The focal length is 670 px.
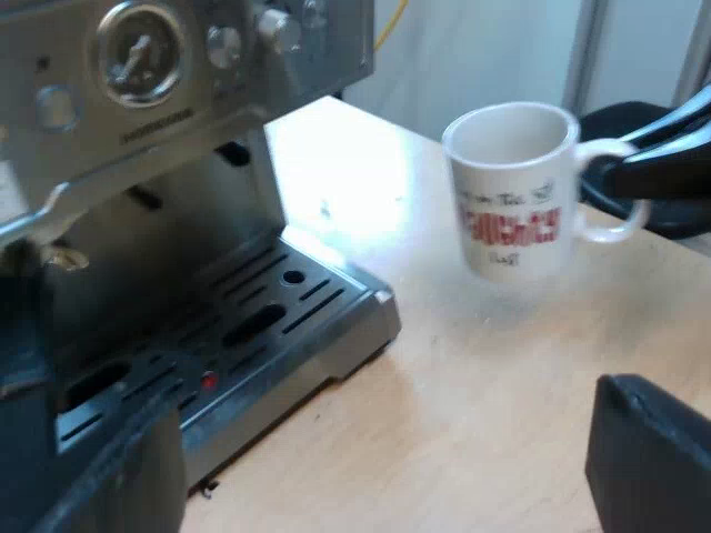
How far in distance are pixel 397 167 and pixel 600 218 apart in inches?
8.81

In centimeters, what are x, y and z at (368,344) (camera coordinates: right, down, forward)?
(0.3, 4.7, 51.2)

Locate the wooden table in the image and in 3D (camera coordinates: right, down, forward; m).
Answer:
(467, 400), at (0.077, 0.088, 0.509)

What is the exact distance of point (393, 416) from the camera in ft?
1.625

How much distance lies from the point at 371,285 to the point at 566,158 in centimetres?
18.4

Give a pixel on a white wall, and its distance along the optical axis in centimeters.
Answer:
(489,44), 139.5 centimeters

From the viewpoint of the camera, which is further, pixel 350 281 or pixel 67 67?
pixel 350 281

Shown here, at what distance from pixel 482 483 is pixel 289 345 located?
0.528 ft

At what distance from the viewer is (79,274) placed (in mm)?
435

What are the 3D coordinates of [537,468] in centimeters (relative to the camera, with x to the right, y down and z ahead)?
(11.8, 12.7, 46.6)

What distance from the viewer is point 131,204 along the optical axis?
0.441 m

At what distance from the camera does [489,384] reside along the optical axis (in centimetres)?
52.1

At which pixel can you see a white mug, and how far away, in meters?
[513,189], 0.398 meters

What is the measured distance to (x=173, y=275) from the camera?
0.503 meters

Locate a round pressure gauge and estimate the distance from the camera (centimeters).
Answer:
[139,50], 28.4 centimeters

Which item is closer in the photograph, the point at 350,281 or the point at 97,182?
the point at 97,182

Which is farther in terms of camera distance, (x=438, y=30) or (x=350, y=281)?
(x=438, y=30)

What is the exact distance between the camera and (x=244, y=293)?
507 millimetres

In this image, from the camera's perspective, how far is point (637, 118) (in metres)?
1.209

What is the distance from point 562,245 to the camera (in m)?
0.436

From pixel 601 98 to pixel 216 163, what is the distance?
40.81 inches
